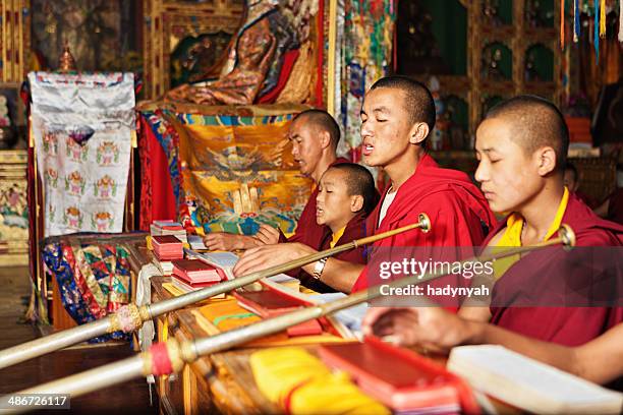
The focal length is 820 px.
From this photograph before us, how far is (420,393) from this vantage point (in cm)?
129

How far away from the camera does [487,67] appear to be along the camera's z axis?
939 cm

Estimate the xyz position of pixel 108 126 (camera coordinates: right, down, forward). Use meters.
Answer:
(-1.49, -0.59, 6.01)

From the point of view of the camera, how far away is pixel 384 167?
10.0 feet

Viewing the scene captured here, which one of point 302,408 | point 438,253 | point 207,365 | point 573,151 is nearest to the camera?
point 302,408

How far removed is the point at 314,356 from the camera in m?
1.61

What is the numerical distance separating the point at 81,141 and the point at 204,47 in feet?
10.1

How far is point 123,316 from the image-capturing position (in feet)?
7.09

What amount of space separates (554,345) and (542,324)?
6.7 inches

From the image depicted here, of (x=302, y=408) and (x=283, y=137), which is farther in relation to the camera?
(x=283, y=137)

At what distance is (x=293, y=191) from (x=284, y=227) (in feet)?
1.87

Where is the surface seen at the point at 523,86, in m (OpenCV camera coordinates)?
(2.44, -1.39, 9.41)

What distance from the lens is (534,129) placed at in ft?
6.70

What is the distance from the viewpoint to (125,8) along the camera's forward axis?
8789mm

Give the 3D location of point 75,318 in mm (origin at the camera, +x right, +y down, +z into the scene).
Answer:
(-1384, 655, 4805)

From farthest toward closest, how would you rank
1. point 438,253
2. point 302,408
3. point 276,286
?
point 438,253
point 276,286
point 302,408

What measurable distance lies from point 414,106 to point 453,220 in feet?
1.58

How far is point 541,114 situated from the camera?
2055mm

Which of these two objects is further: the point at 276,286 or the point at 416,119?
the point at 416,119

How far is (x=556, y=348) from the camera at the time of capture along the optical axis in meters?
1.73

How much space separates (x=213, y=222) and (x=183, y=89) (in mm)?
1509

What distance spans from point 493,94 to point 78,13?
464 centimetres

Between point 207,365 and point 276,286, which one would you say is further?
point 276,286
